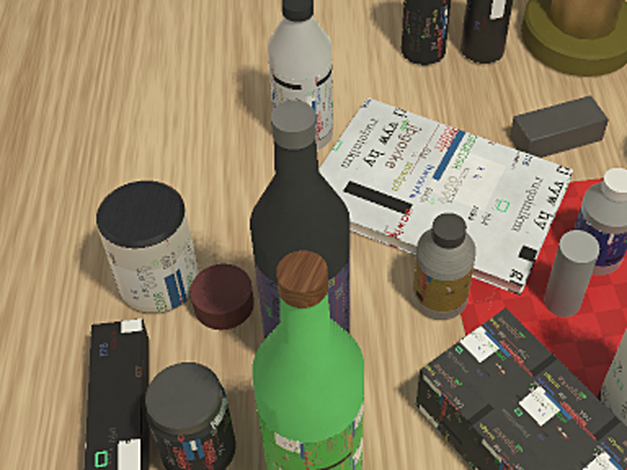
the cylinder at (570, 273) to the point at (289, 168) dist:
30.7 cm.
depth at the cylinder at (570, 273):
83.3 cm.
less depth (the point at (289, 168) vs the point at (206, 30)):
The point at (289, 168).
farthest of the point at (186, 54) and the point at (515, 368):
The point at (186, 54).
